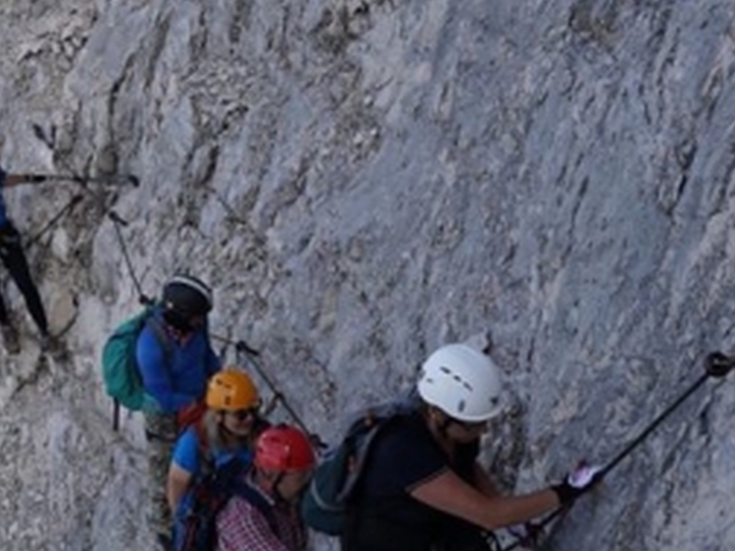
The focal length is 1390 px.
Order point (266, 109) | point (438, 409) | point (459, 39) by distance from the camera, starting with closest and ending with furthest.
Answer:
point (438, 409) → point (459, 39) → point (266, 109)

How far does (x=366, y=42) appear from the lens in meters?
12.0

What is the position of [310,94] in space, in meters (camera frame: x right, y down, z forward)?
(-0.52, -1.58, 12.39)

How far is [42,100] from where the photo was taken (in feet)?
50.3

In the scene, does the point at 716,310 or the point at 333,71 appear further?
the point at 333,71

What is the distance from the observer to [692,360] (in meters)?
7.39

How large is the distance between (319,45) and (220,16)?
5.20ft

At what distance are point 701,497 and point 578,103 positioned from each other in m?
3.07

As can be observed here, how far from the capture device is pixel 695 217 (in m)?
7.78

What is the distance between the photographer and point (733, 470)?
6833mm

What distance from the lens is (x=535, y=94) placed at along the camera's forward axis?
379 inches

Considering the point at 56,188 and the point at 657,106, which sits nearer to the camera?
the point at 657,106

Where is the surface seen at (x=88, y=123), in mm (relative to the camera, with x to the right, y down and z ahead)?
(-2917, -1594, 14459)

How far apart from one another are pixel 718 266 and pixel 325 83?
5.52m

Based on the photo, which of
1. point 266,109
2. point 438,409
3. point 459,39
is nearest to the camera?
point 438,409

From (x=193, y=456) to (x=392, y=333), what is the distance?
7.12 feet

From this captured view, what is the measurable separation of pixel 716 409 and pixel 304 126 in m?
6.00

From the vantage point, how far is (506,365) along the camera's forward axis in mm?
8840

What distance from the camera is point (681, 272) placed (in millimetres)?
7754

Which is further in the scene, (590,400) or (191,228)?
(191,228)

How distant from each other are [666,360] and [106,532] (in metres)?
6.71

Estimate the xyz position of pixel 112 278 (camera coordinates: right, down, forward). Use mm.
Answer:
(-2580, 22, 13900)

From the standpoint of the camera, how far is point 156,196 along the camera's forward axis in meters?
13.6
